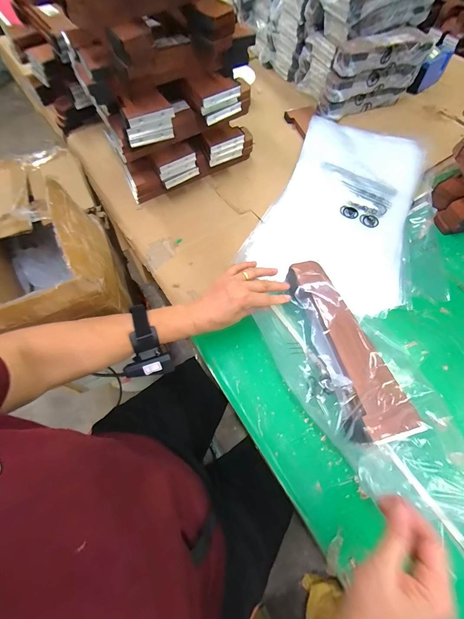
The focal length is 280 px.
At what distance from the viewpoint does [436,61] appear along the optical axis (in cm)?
72.5

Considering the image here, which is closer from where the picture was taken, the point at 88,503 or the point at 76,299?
the point at 88,503

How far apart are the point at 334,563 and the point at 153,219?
652 millimetres

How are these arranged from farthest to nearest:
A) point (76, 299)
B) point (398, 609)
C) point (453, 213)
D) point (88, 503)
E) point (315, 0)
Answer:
point (315, 0), point (453, 213), point (76, 299), point (398, 609), point (88, 503)

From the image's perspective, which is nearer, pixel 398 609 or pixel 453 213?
pixel 398 609

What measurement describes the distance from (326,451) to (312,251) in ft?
1.17

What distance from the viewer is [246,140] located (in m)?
0.64

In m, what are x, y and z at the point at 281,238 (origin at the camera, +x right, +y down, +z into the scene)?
(0.100, -0.144, 0.568)

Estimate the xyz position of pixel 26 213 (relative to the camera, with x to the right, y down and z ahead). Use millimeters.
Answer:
(-409, -190, 558)

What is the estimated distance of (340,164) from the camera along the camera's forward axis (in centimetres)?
63.8

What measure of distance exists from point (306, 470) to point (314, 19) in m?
0.93

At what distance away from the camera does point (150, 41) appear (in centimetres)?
41.3

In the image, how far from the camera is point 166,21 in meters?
0.45

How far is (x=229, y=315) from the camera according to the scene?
42.2 centimetres

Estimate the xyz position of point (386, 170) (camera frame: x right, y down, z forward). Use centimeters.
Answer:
(35.5, -31.8, 64.5)

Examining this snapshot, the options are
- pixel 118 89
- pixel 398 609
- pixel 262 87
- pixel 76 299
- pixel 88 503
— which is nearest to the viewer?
pixel 88 503

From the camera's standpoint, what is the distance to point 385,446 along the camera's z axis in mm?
410

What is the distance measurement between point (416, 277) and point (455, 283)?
0.07 meters

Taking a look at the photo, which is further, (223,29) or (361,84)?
(361,84)

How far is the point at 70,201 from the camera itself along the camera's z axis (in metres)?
0.54

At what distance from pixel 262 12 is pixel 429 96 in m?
0.51

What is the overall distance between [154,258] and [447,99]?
89.0 centimetres

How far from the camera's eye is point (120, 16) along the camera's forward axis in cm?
40.4
